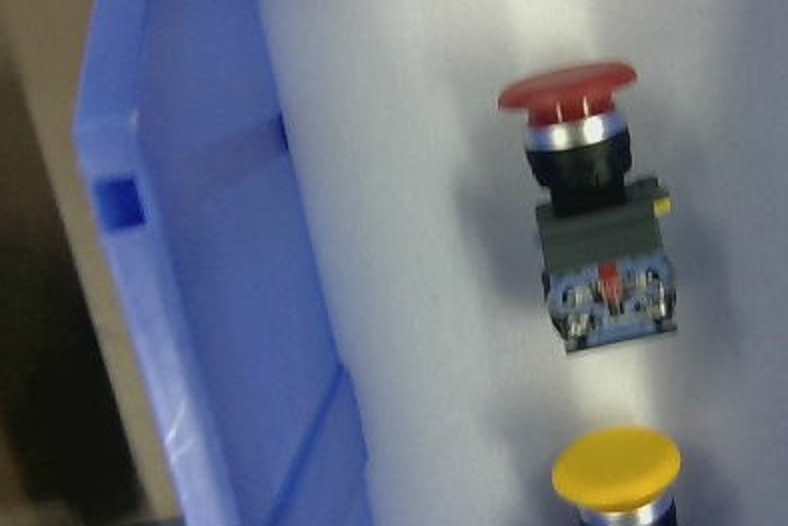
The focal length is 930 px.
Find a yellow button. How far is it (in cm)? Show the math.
Location: (617, 469)
Opposite edges: (555, 469), (679, 469)
Apparent size = 679 - 555 = 124 px
Actual size ~ 3.7 cm
Distance from the camera = focal length * actual size / apparent size = 930 * 3.7 / 124 = 27.8 cm
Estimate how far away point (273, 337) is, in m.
0.234
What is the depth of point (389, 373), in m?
0.296
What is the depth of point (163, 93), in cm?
18.8
